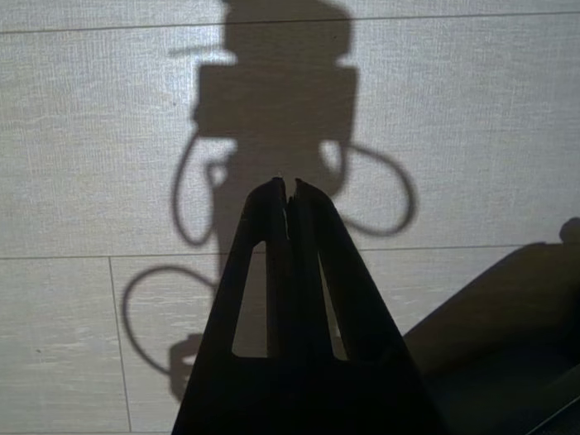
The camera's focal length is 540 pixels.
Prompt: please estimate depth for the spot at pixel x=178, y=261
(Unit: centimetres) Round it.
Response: Around 48 cm

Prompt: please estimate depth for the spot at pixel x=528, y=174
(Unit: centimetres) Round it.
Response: Around 48 cm

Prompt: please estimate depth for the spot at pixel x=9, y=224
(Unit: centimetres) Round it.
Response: Around 46 cm

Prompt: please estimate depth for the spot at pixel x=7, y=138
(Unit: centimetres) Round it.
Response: Around 44 cm

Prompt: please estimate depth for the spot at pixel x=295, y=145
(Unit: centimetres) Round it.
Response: Around 46 cm

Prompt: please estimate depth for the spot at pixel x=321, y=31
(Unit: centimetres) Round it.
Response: Around 43 cm

